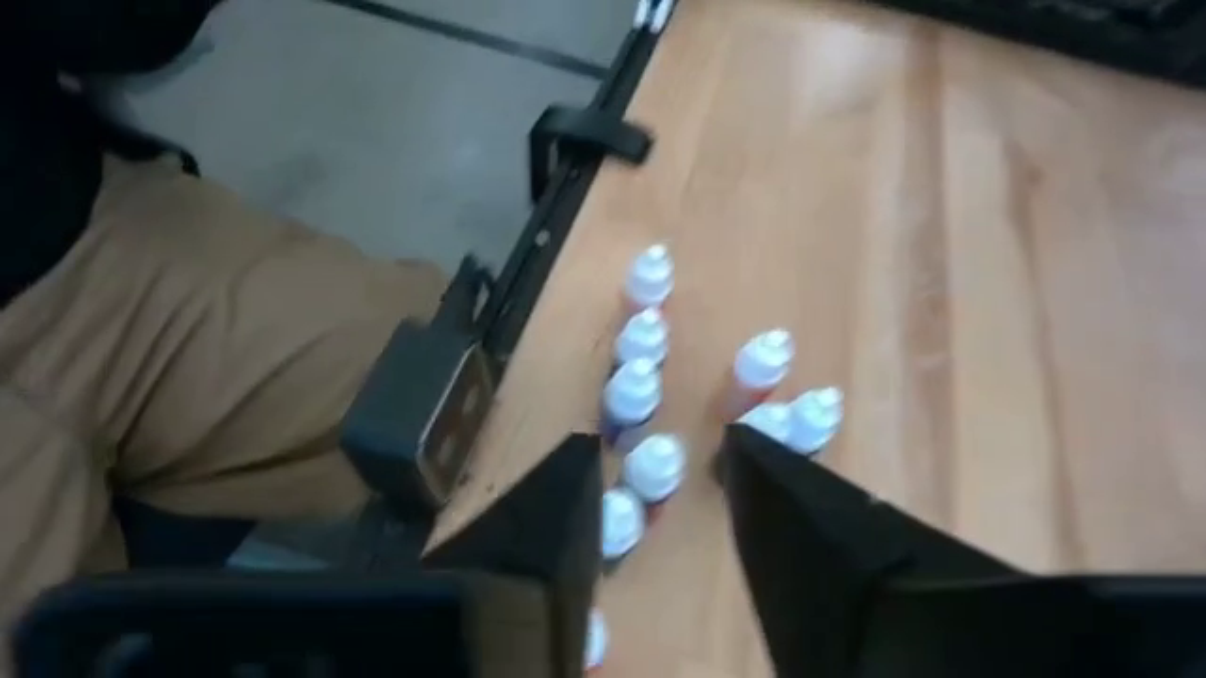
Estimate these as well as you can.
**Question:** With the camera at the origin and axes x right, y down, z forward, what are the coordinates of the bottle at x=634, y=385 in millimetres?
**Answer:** [9, 14, 199]

